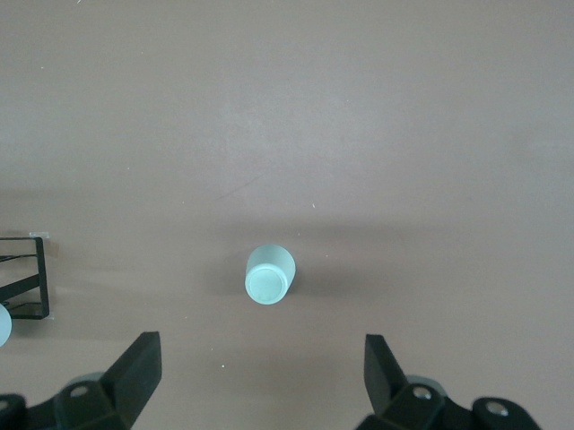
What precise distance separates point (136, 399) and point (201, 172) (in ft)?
1.393

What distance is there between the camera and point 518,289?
0.533m

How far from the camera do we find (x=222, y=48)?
499 mm

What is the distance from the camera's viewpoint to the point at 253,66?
501 mm

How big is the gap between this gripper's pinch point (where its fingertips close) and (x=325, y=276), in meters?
0.381

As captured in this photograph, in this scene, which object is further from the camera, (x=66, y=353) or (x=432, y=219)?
(x=66, y=353)

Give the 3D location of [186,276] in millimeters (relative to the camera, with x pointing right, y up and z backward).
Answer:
(-160, -94, -543)

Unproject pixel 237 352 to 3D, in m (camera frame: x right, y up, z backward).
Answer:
(-0.084, -0.220, -0.557)

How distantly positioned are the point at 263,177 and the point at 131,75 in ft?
0.804

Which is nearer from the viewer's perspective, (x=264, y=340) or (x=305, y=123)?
(x=305, y=123)

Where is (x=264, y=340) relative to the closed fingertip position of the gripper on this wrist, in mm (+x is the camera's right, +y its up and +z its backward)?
(-29, -139, -390)

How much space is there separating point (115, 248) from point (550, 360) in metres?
0.709

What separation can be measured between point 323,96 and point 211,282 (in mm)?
330

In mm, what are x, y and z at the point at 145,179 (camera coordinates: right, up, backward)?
(-218, 56, -526)

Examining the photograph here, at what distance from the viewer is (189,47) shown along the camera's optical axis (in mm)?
500

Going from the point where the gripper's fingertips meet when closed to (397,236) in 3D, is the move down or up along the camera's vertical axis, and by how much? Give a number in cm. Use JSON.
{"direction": "up", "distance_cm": 2.8}

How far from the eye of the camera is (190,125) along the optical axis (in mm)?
514

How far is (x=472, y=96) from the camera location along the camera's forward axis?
499 mm

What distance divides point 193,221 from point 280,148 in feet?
0.570

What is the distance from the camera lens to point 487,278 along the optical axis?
0.532 m

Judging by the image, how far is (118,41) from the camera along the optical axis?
0.501 meters

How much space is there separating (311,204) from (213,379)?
0.327m

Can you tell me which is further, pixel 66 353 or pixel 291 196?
pixel 66 353

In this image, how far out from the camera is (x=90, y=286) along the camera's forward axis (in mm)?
549

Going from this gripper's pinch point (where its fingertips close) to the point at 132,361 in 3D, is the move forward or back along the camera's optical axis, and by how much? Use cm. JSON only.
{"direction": "back", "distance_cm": 4.0}
